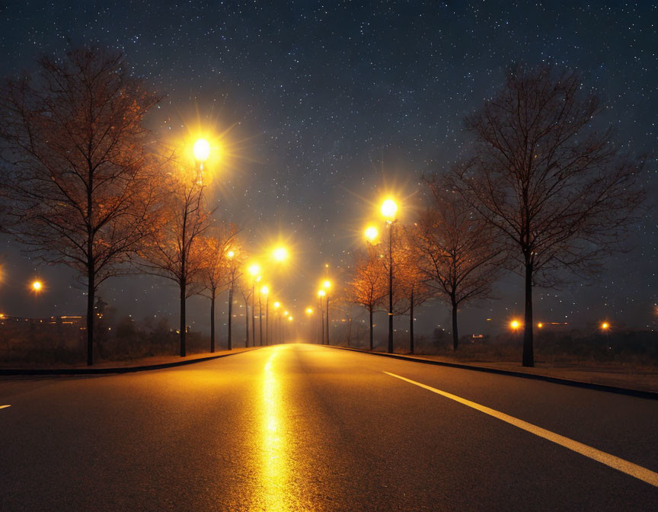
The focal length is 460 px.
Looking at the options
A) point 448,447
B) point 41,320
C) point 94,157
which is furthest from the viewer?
point 41,320

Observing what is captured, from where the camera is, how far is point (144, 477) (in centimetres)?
400

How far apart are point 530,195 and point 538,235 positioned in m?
1.54

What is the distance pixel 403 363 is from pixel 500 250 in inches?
235

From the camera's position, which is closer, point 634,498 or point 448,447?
point 634,498

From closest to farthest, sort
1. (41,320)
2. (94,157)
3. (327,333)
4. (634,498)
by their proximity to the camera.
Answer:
(634,498) < (94,157) < (41,320) < (327,333)

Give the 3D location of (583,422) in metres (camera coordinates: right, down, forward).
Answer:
(3.46, 2.26, 6.26)

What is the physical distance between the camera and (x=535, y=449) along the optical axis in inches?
191

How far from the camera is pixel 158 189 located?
17656mm

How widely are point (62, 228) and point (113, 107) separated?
4.70m

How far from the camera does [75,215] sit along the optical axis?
1625 cm

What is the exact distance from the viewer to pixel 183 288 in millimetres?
23969

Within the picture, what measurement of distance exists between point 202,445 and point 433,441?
8.50ft

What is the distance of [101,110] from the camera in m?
16.6

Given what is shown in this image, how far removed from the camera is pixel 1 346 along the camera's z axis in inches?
908

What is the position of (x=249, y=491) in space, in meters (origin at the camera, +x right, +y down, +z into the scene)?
(-0.63, 1.86, 3.63)

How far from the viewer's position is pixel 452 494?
3.54 meters

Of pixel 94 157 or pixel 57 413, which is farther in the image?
pixel 94 157

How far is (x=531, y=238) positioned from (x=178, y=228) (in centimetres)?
1710

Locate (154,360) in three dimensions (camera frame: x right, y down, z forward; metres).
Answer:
(-7.23, 4.33, 19.08)

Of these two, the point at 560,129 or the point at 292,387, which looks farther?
the point at 560,129

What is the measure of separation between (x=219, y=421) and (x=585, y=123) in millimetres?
16644

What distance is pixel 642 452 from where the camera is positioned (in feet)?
15.4
